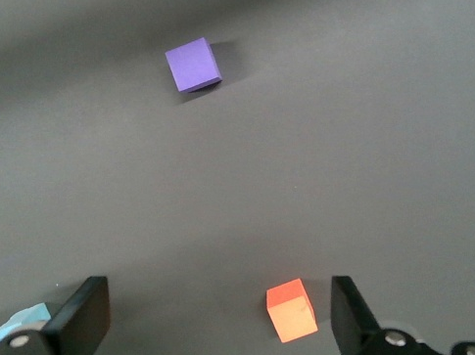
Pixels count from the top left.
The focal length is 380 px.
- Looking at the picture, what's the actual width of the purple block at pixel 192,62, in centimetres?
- 6.4 centimetres.
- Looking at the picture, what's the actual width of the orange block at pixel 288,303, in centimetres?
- 6.6 centimetres.
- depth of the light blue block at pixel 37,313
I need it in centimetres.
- 66.0 centimetres.
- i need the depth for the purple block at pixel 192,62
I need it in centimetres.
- 54.8 centimetres.
